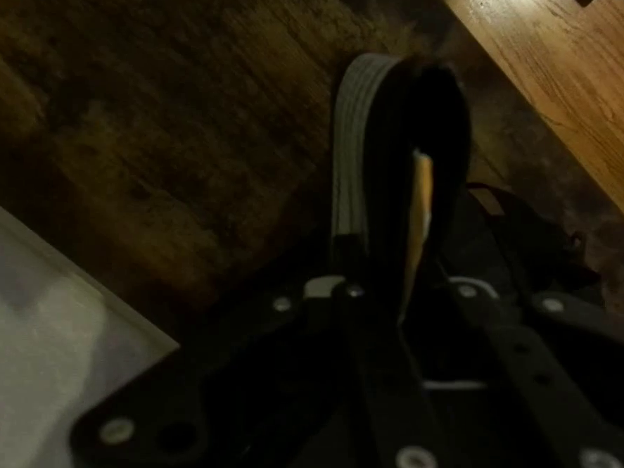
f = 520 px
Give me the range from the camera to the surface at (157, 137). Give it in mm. 398 millimetres
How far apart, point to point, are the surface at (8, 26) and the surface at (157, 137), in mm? 130 millimetres
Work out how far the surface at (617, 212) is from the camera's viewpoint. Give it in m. 0.444 metres
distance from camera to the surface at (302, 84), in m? 0.389 metres
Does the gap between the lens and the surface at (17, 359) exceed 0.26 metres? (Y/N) Y
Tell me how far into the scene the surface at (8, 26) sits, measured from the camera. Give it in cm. 36.7 centimetres
